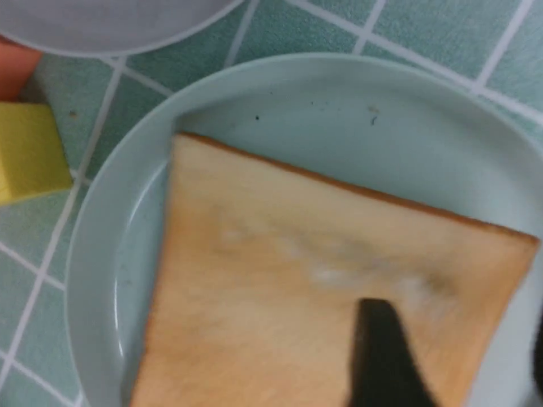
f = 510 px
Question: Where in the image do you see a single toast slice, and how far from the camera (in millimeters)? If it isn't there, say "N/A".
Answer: x=298, y=271, 165 millimetres

